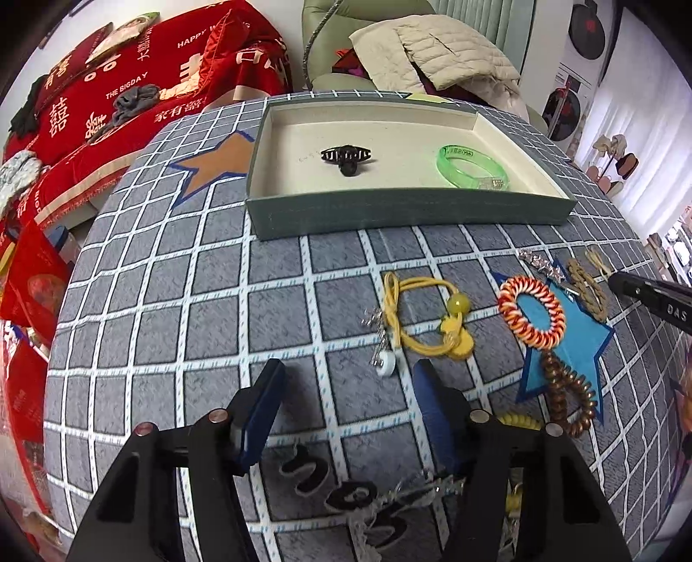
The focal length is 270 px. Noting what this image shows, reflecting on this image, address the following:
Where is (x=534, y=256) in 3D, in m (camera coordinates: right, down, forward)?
(0.144, -0.030, 0.169)

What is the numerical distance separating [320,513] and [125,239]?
25.1 cm

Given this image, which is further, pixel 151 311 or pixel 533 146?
pixel 533 146

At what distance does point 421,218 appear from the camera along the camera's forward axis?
17.7 centimetres

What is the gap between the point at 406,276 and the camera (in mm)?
158

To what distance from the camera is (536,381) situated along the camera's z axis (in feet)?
0.404

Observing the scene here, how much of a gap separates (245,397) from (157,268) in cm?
13.4

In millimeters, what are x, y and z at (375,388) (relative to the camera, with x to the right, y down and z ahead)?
(13, 45, 123)

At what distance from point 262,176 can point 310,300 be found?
0.375 ft

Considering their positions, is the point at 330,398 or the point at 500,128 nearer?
the point at 330,398

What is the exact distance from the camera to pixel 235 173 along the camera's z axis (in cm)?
21.7

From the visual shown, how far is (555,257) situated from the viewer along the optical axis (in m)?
0.178

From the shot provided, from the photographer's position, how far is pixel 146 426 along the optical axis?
2.39 inches

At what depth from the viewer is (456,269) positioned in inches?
6.43

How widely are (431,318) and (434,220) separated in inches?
3.09

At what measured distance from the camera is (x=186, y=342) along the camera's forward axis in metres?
0.129

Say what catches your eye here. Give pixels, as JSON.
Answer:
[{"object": "yellow hair tie", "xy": [426, 315]}]

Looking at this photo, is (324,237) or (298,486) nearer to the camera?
(298,486)
